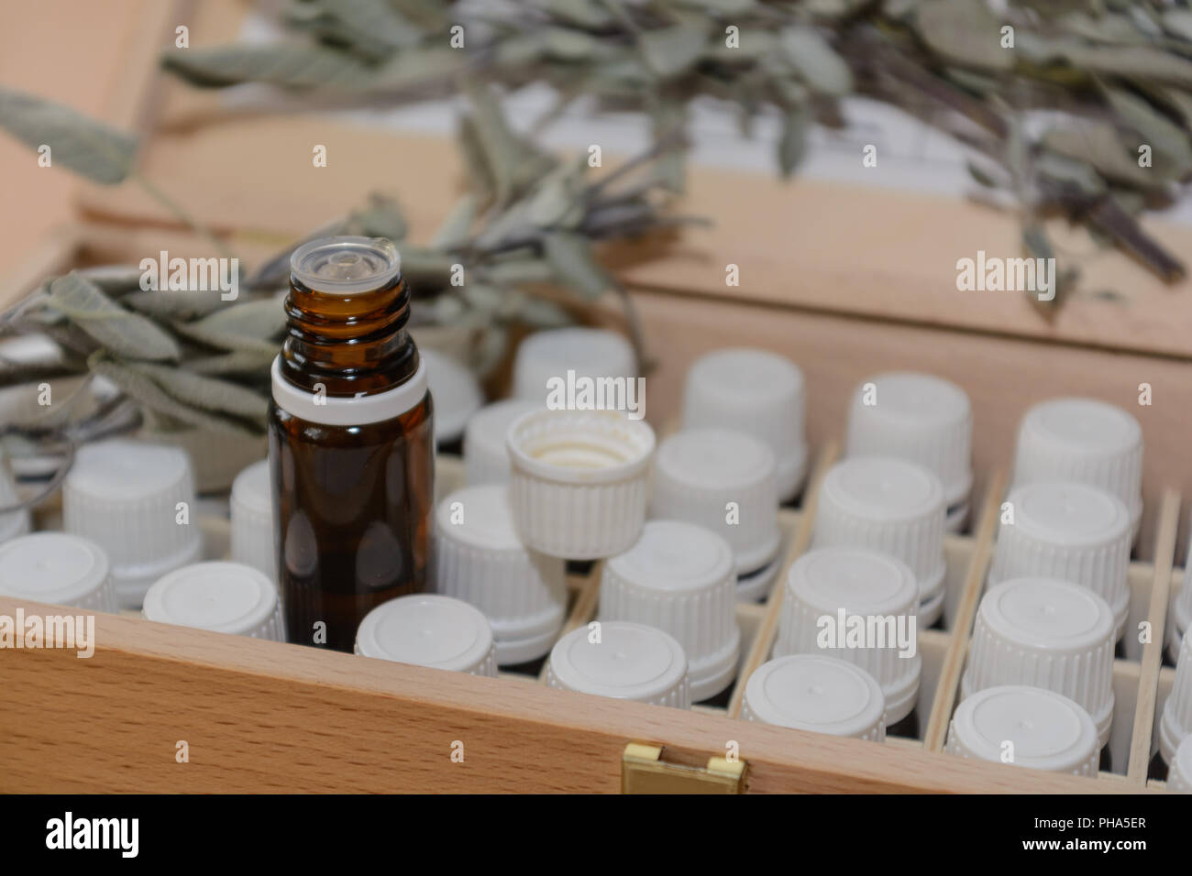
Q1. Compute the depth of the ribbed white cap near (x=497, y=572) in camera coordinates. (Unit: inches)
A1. approx. 14.2 inches

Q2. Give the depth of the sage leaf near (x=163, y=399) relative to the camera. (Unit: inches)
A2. approx. 14.4 inches

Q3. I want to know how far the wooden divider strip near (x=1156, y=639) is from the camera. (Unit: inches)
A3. approx. 14.1 inches

